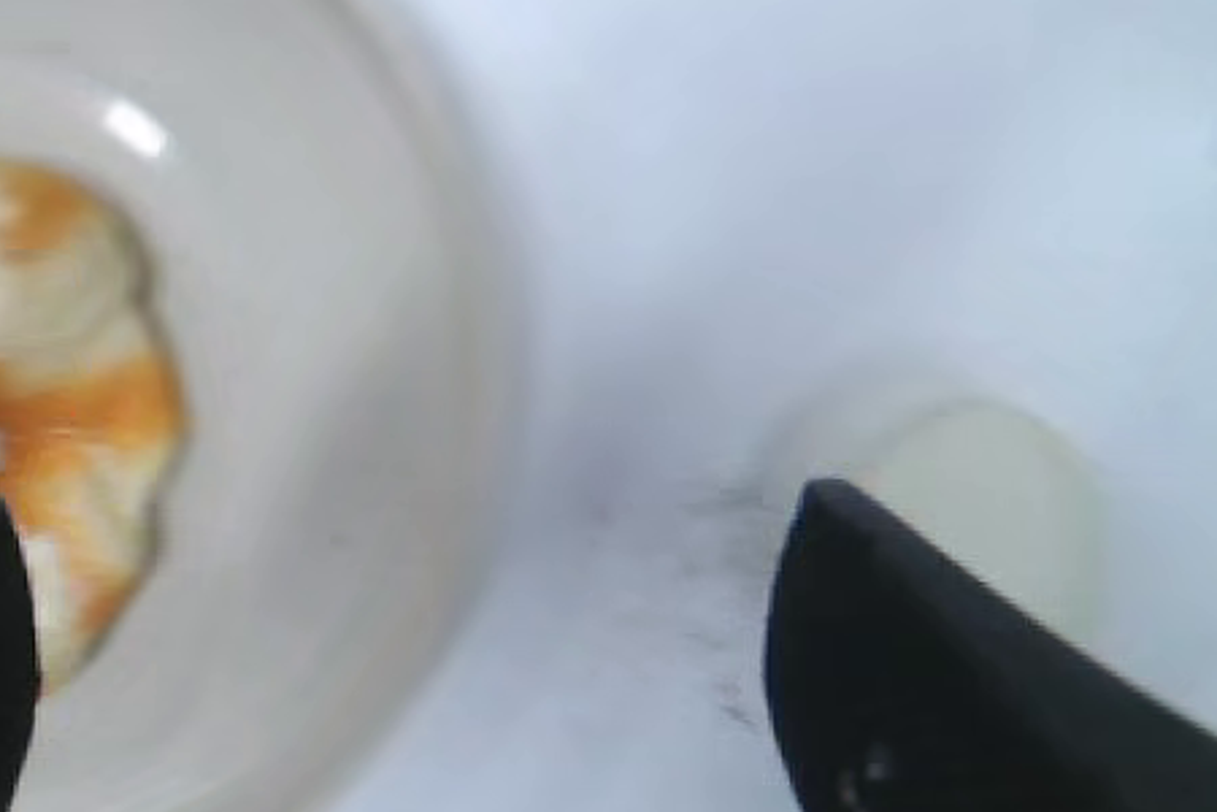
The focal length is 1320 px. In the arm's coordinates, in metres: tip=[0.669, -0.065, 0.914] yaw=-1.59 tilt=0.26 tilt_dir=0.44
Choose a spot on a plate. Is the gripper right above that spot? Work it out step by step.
Plate: pixel (393, 293)
Spot straight below the gripper: (472, 351)
Gap right in the picture ≈ -0.013 m
Gap up in the picture ≈ 0.011 m
Picture right, in the arm's axes = (cos(yaw), sin(yaw)) = (cos(-1.59), sin(-1.59)) = (-0.019, -1.000)
Picture up, in the arm's axes = (-sin(yaw), cos(yaw)) = (1.000, -0.019)
Move = gap right × picture right + gap up × picture up = -0.013 × (-0.019, -1.000) + 0.011 × (1.000, -0.019) = (0.011, 0.013) m
Target = tip + move = (0.669, -0.065) + (0.011, 0.013) = (0.680, -0.052) m
Length of the move = √(0.011² + 0.013²) = 0.017 m
Lined up (within 0.02 m)? 0.017 < 0.02, so yes
